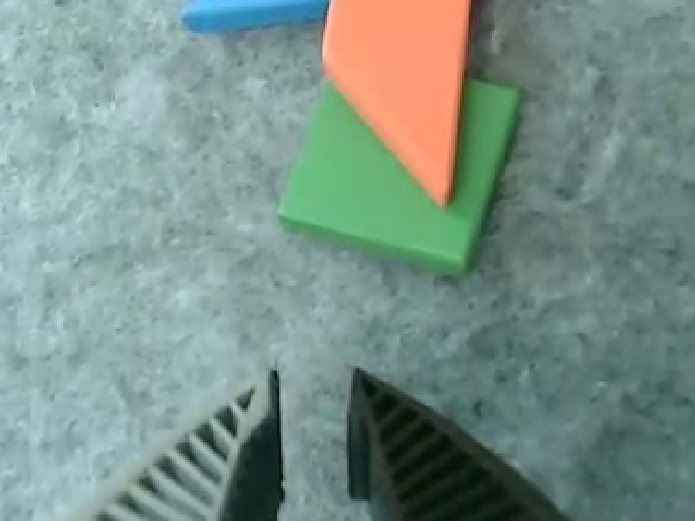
Question: Say the depth of pixel (x=636, y=146).
(A) 8 centimeters
(B) 14 centimeters
Answer: B

Question: Quick sanity check: pixel (x=662, y=28) more than 30 centimeters out from the camera?
(A) Yes
(B) No
Answer: B

Question: Give an estimate of the distance between pixel (x=472, y=289) and pixel (x=161, y=82).
(A) 7 centimeters
(B) 2 centimeters
(C) 4 centimeters
Answer: A

Question: What is the depth value of pixel (x=518, y=372)?
(A) 4 centimeters
(B) 14 centimeters
(C) 6 centimeters
(D) 9 centimeters
Answer: B

Question: Given 7 centimeters, is pixel (x=313, y=492) nearer the camera than that?
(A) Yes
(B) No
Answer: B

Question: Pixel (x=219, y=266) is how far from the camera?
(A) 14 centimeters
(B) 54 centimeters
(C) 35 centimeters
(D) 22 centimeters
Answer: A

Question: Let me know the depth of pixel (x=472, y=289).
(A) 25 centimeters
(B) 7 centimeters
(C) 14 centimeters
Answer: C

Question: Is distance camera to pixel (x=161, y=82) smaller than 10 centimeters?
(A) No
(B) Yes
Answer: A

